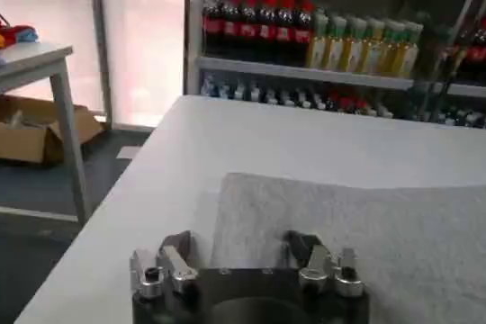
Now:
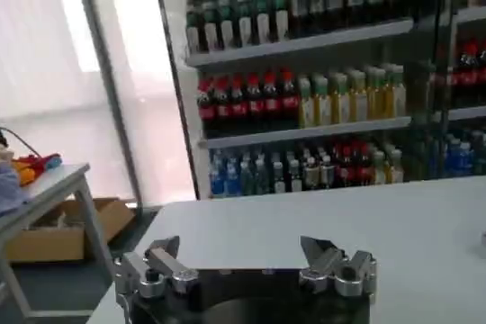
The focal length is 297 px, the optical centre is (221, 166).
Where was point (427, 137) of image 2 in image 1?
[423, 106]
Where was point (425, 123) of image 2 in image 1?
[425, 91]
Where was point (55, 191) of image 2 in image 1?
[31, 65]
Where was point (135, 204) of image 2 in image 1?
[104, 118]
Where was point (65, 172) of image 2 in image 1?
[42, 49]
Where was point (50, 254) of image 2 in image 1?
[3, 151]
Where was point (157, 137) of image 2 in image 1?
[141, 48]
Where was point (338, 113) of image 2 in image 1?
[347, 61]
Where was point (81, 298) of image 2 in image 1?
[36, 201]
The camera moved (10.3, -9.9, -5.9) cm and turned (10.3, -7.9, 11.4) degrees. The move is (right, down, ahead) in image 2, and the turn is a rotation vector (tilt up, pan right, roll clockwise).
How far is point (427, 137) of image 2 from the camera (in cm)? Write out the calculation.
In image 1: (423, 106)
Lens distortion: small
Corrected for the turn = (423, 106) rotated by (-10.3, 7.9, -11.4) degrees = (468, 111)
Disparity in x = 468 - 427 = 41 px
Pixels from centre = 468 - 221 = 247 px
Depth = (focal length × move right - pixels from centre × move ahead) / disparity = (297 × 10.3 - 247 × (-5.9)) / 41 = (3059.1 - (-1457.3)) / 41 = 4516.4 / 41 = 110.2 cm
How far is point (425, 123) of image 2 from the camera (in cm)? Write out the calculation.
In image 1: (425, 91)
Lens distortion: small
Corrected for the turn = (425, 91) rotated by (-10.3, 7.9, -11.4) degrees = (465, 96)
Disparity in x = 465 - 425 = 40 px
Pixels from centre = 465 - 221 = 244 px
Depth = (focal length × move right - pixels from centre × move ahead) / disparity = (297 × 10.3 - 244 × (-5.9)) / 40 = (3059.1 - (-1439.6)) / 40 = 4498.7 / 40 = 112.5 cm
